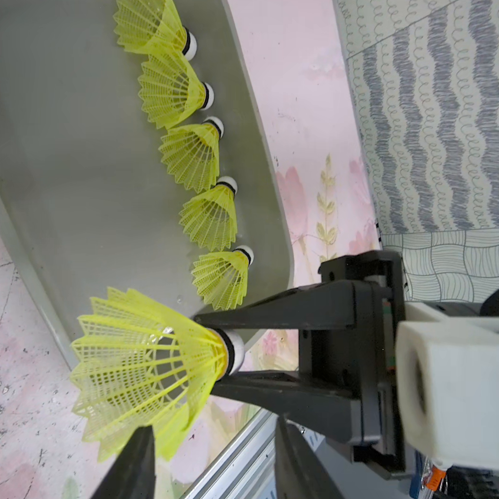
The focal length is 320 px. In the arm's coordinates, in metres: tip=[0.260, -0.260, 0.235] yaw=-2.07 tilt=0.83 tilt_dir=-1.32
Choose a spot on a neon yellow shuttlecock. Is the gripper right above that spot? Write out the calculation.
Neon yellow shuttlecock: at (154, 361)
Spot straight below the gripper: (138, 397)
Error right in the picture ≈ 0.006 m
Error up in the picture ≈ 0.014 m
Picture right, in the arm's axes = (cos(yaw), sin(yaw)) = (cos(-2.07), sin(-2.07)) = (-0.479, -0.878)
Picture up, in the arm's axes = (-sin(yaw), cos(yaw)) = (0.878, -0.479)
Move = error right × picture right + error up × picture up = 0.006 × (-0.479, -0.878) + 0.014 × (0.878, -0.479) = (0.009, -0.012) m
Target = tip + move = (0.260, -0.260) + (0.009, -0.012) = (0.269, -0.272) m
Length of the move = √(0.009² + (-0.012)²) = 0.015 m
Lined up (within 0.02 m)? 0.015 < 0.02, so yes
